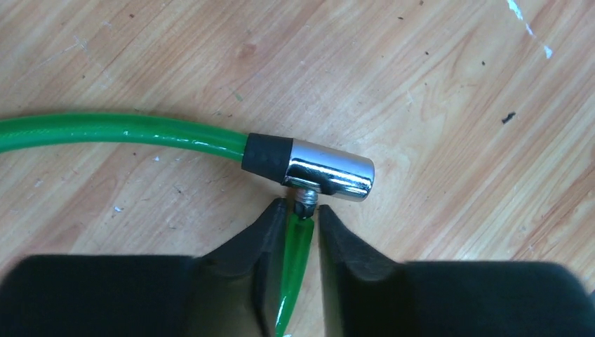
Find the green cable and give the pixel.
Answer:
(126, 131)

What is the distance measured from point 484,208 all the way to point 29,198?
0.23 meters

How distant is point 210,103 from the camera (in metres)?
0.14

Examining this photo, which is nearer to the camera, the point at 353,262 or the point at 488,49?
the point at 353,262

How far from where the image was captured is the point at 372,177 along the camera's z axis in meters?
0.13

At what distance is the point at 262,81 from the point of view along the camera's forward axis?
0.14 m

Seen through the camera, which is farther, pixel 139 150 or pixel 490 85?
pixel 490 85

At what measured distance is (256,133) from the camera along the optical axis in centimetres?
13.1

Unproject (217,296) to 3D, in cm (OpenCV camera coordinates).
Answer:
(-1.3, 2.0, 4.8)

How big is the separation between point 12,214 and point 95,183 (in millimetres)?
36

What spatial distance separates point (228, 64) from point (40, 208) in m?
0.10

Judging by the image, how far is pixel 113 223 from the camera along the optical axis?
138mm

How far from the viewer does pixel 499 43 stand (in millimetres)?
160

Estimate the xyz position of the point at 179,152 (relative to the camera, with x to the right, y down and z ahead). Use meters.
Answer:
(-0.057, -0.009, 0.139)

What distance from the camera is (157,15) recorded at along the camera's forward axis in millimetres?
129

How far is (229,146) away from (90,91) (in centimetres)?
6.4

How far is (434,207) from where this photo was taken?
16.8 centimetres

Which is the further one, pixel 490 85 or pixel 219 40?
pixel 490 85
